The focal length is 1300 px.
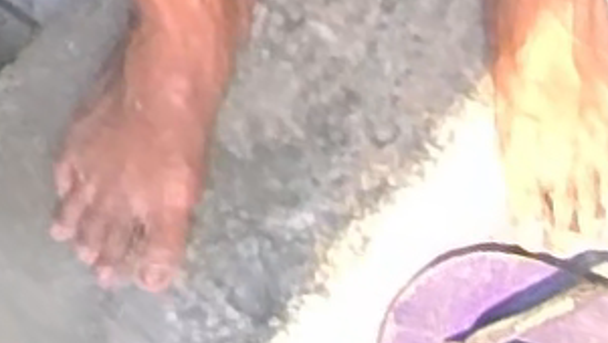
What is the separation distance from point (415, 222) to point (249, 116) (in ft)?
0.435

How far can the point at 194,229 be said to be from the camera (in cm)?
84.5

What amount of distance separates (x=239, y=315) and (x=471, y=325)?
0.486ft

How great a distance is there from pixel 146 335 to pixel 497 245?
9.07 inches

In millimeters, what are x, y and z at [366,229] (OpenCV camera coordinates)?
(40, 37, 836)

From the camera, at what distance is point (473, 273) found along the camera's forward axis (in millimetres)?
834

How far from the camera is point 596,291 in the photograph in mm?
829

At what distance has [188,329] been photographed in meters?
0.823

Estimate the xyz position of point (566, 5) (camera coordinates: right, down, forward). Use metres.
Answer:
(0.168, -0.107, 0.827)

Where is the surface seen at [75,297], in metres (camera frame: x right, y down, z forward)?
(-0.143, 0.080, 0.838)

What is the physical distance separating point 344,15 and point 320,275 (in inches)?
7.39

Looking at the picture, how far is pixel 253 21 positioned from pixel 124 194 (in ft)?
0.510

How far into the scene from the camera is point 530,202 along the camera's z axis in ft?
2.779

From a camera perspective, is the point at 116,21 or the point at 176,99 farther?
the point at 116,21

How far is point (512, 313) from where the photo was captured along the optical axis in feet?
2.714

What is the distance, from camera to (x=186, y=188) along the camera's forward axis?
0.836 m

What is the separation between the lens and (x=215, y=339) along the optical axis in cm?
81.9

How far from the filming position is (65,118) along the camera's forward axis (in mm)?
882

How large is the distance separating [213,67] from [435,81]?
0.152m
